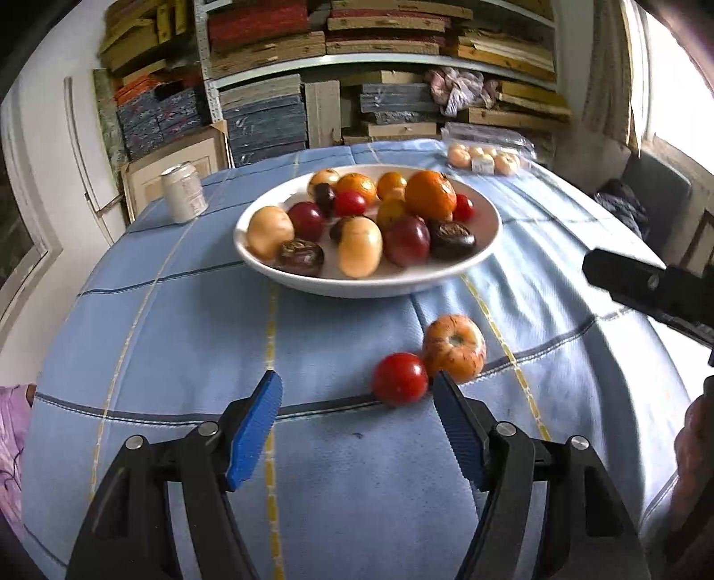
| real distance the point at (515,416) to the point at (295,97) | 54.5 inches |
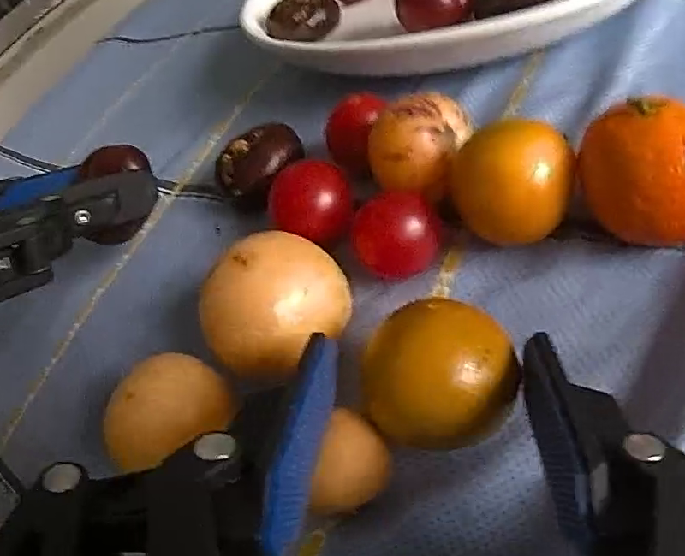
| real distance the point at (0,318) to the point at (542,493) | 11.3 inches |
